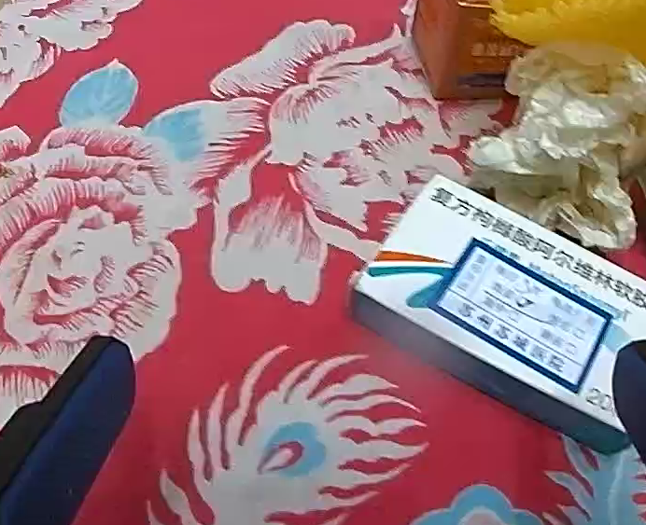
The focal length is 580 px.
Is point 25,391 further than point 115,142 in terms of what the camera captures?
No

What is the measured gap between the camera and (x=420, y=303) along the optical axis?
0.496 ft

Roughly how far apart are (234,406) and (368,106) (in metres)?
0.124

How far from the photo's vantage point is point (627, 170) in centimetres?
18.5

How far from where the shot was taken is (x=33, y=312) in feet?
0.540

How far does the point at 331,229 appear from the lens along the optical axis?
0.185 m

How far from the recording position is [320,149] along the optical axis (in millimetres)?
203

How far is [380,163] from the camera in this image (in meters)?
0.200

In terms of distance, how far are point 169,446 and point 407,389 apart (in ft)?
0.222

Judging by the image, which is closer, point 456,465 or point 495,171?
point 456,465

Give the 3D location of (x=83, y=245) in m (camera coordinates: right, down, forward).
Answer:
(-0.079, -0.004, 0.179)

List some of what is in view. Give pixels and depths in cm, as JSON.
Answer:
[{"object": "orange box", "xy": [459, 19], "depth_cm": 18.2}]

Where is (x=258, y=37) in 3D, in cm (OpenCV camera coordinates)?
(-3.0, -9.7, 23.6)

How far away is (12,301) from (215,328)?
6.8cm

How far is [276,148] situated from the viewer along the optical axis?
202mm

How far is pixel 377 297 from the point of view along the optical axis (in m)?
0.152

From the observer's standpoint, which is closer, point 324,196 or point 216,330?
point 216,330

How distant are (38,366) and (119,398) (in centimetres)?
6.3
